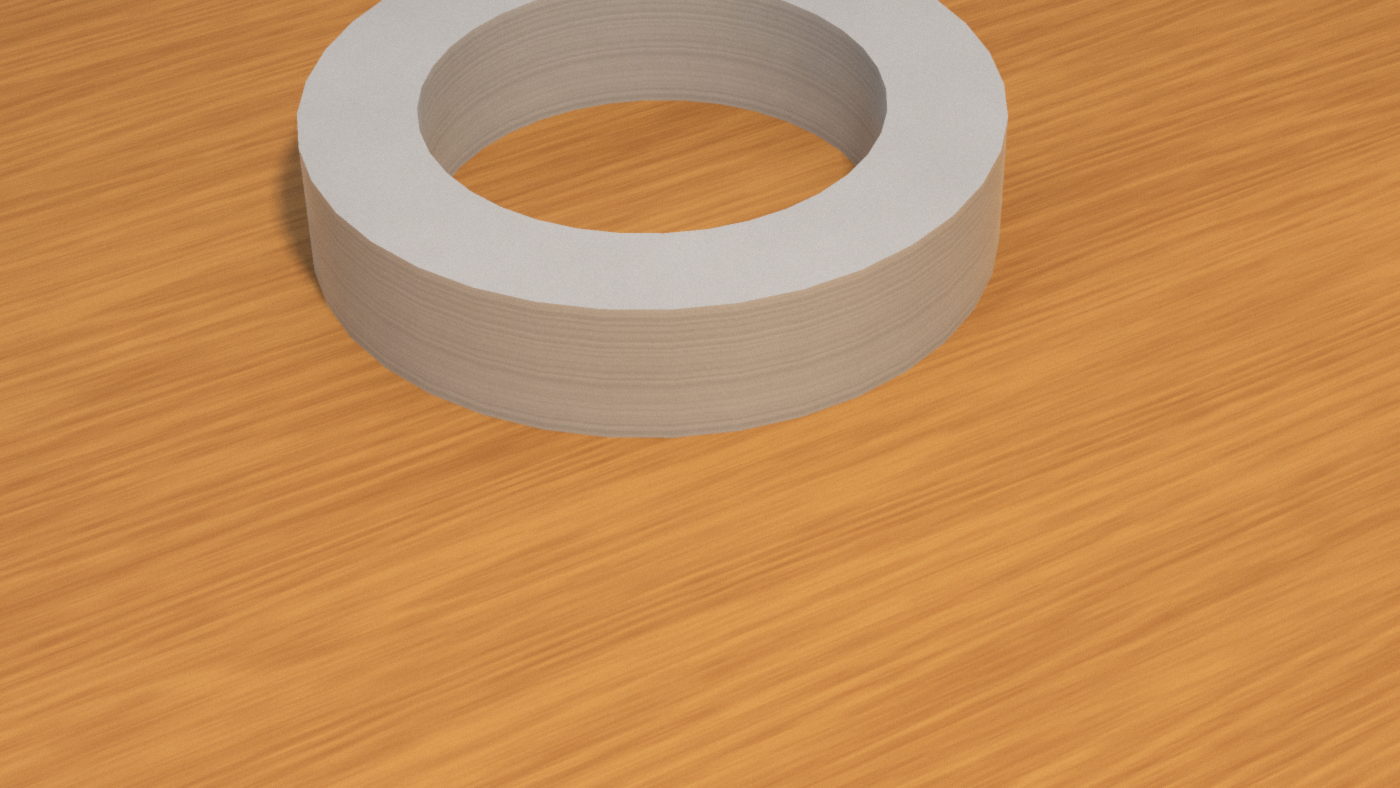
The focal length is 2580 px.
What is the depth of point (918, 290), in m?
0.39
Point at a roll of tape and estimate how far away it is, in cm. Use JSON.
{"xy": [652, 298], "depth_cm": 37.6}
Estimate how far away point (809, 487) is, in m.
0.38
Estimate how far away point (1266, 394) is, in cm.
39.5
